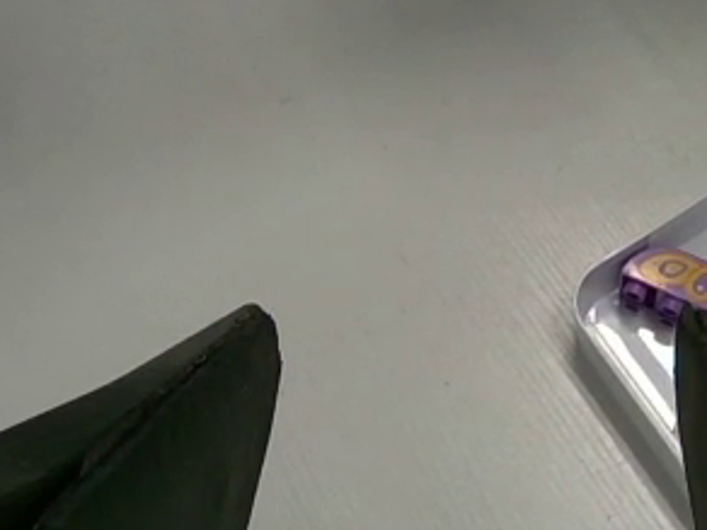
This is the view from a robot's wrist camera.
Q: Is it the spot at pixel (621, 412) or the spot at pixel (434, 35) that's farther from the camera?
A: spot at pixel (434, 35)
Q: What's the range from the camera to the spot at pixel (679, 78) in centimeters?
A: 42.9
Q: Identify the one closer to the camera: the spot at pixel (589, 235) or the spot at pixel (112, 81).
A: spot at pixel (589, 235)
